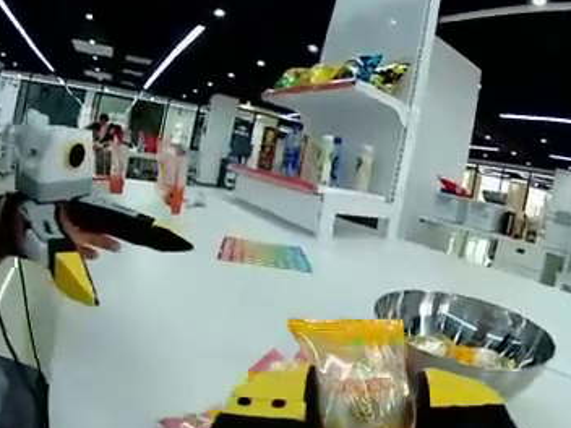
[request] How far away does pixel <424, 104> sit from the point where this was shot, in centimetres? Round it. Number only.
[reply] 284
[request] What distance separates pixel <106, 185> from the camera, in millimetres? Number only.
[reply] 1329
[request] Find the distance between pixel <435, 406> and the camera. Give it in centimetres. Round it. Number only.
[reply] 7
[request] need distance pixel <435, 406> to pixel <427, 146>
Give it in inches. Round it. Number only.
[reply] 127
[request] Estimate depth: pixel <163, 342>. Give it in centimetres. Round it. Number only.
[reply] 36
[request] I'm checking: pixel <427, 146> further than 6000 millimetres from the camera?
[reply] No
